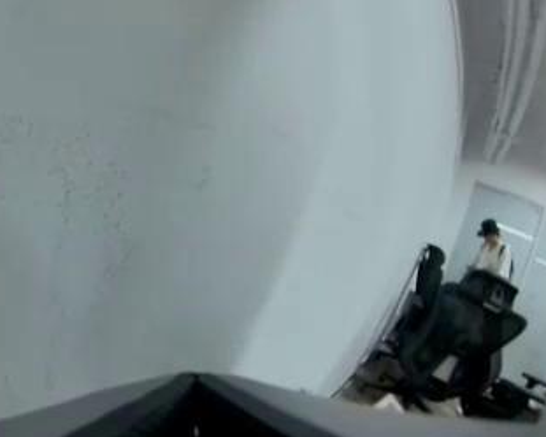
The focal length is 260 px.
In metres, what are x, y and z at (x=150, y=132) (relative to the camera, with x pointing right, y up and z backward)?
(-0.078, 0.059, -0.159)

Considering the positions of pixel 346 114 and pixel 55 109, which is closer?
pixel 55 109

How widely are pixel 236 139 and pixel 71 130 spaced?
0.134 m

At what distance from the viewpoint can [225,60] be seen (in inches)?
7.60

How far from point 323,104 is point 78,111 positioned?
0.276m

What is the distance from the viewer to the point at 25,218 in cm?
10.6

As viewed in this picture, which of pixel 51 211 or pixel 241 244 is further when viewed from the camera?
pixel 241 244

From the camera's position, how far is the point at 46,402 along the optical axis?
0.435ft

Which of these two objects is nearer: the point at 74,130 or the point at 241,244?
the point at 74,130

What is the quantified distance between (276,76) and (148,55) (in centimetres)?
13.2

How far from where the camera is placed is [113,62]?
0.127 metres

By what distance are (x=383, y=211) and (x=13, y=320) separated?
749 mm

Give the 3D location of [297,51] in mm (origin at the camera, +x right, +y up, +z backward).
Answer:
(33, 169, -259)

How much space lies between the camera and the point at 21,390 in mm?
114

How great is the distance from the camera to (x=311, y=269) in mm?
439

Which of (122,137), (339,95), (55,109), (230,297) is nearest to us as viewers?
(55,109)

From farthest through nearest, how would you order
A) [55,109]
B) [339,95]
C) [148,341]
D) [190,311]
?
[339,95], [190,311], [148,341], [55,109]

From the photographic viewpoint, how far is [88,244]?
142 mm

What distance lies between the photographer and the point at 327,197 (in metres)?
0.398

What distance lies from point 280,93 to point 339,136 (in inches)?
5.87

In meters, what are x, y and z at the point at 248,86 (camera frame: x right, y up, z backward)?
(-0.016, 0.112, -0.219)

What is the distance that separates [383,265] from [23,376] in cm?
103.1

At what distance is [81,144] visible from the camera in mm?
125
